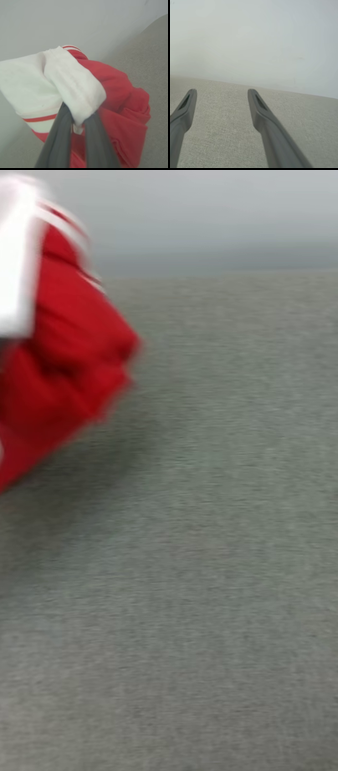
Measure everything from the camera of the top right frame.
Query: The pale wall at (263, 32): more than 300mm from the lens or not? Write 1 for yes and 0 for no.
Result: 1
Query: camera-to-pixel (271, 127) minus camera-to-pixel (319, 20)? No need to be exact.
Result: My estimate is -428mm.
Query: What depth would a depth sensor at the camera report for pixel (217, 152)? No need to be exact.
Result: Maybe 193mm.
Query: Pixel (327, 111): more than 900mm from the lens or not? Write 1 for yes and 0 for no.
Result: 0
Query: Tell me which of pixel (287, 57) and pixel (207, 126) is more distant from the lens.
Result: I think pixel (287, 57).
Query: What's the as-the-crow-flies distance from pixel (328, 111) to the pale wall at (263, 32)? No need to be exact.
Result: It comes to 337mm.
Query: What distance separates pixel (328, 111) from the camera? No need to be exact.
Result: I'd estimate 372mm.
